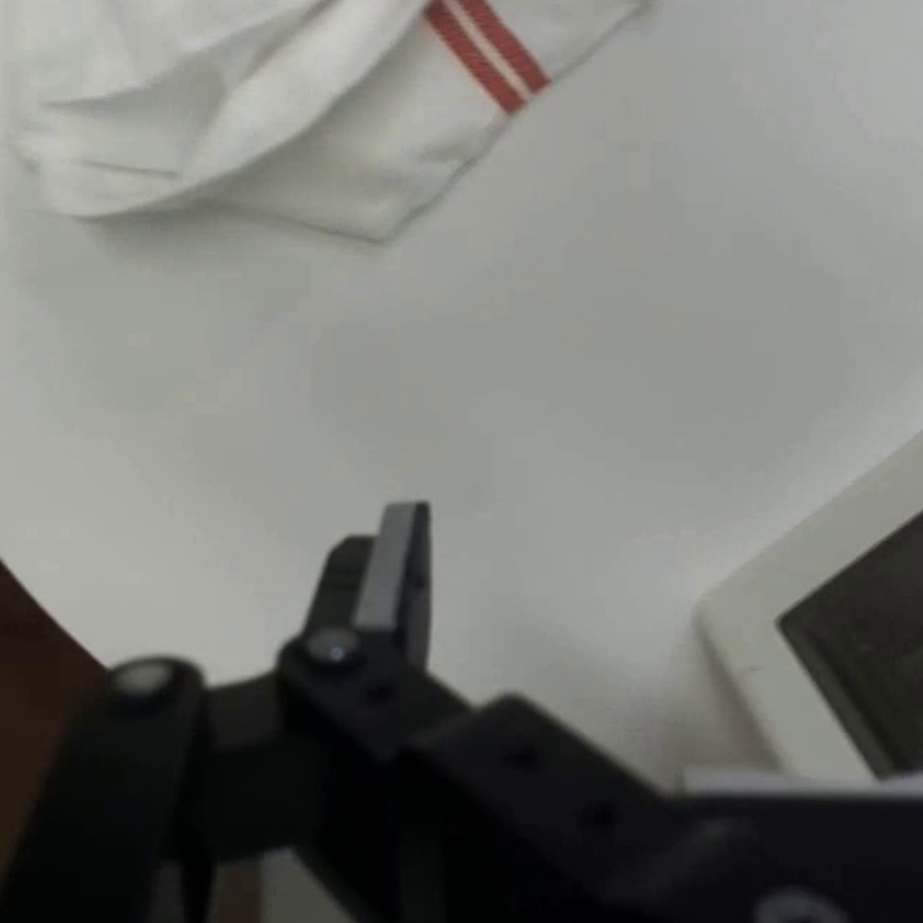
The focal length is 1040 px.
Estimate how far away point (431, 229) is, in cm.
46.8
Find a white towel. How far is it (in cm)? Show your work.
Location: (283, 78)
Opposite edges: (10, 76), (558, 76)
Apparent span = 558 - 10 = 548 px
Physical span: about 21.4 cm
Distance = focal length * physical span / apparent span = 1040 * 21.4 / 548 = 40.6 cm
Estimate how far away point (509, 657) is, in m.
0.593
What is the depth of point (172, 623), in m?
0.544
